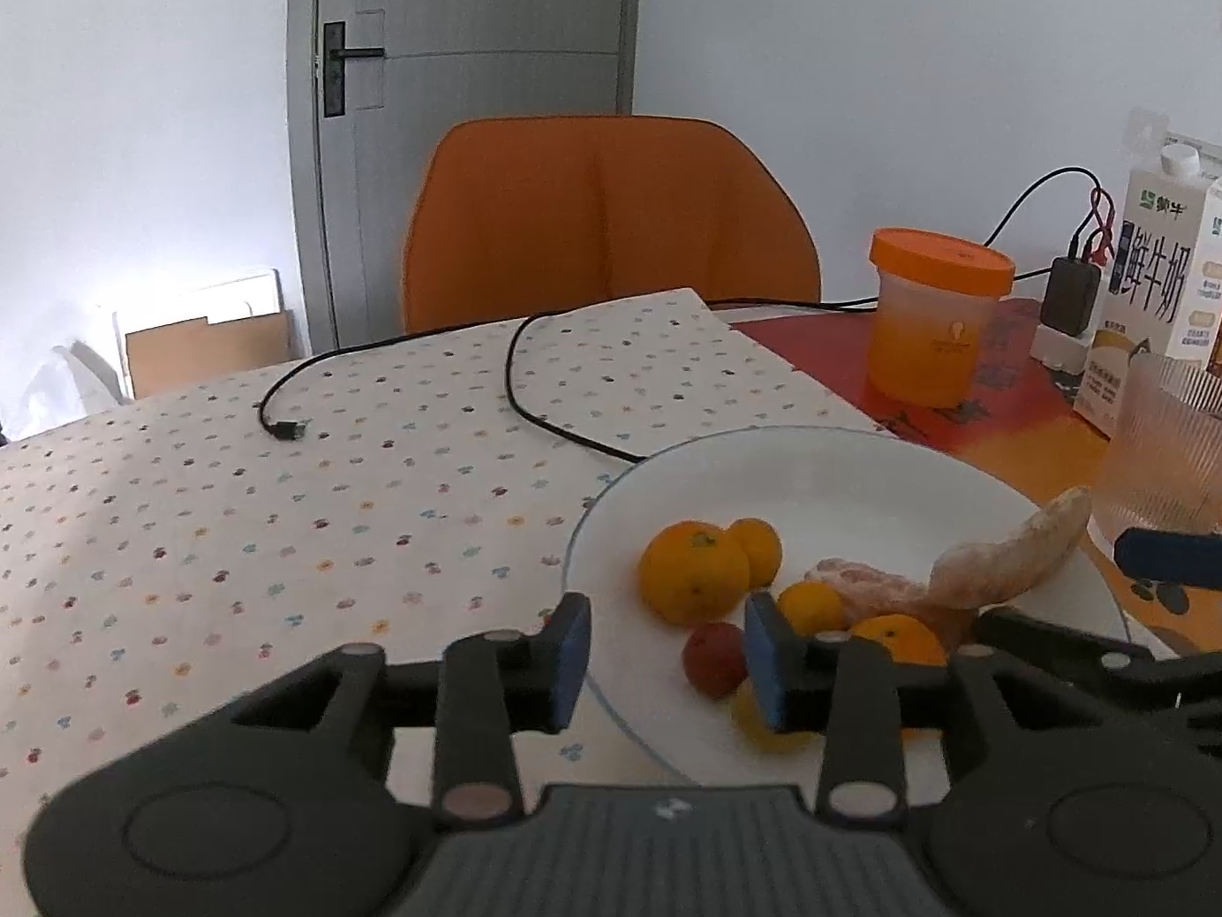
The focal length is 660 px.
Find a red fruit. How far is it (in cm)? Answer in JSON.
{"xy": [714, 657], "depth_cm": 20.1}
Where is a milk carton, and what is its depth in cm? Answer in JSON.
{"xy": [1163, 277], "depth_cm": 34.1}
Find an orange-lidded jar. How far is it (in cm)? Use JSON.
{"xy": [938, 322], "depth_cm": 39.7}
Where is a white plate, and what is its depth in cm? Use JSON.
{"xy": [854, 472], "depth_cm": 29.3}
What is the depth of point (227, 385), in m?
0.388
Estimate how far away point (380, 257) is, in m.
1.451
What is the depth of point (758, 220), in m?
0.725
